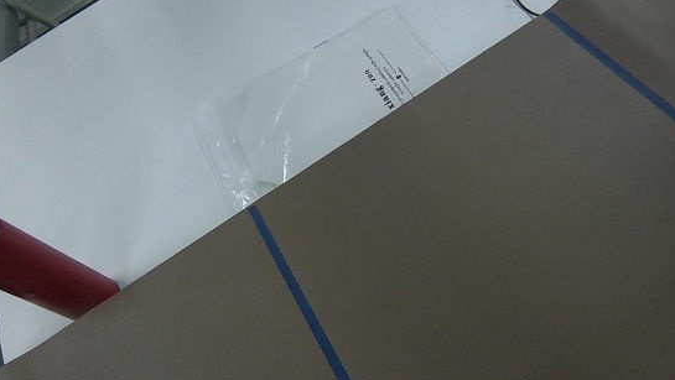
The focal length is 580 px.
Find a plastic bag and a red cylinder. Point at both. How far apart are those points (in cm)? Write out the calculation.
Plastic bag: at (318, 98), depth: about 81.7 cm
Red cylinder: at (45, 284), depth: about 64.0 cm
Offset in the image plane: about 36.9 cm
Depth offset = 81.7 - 64.0 = 17.7 cm
Total distance = sqrt(offset in the image plane^2 + depth offset^2) = sqrt(36.9^2 + 17.7^2) = 40.9 cm
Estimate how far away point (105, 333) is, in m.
0.60
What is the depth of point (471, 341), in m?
0.51
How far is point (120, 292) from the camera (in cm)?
61.9
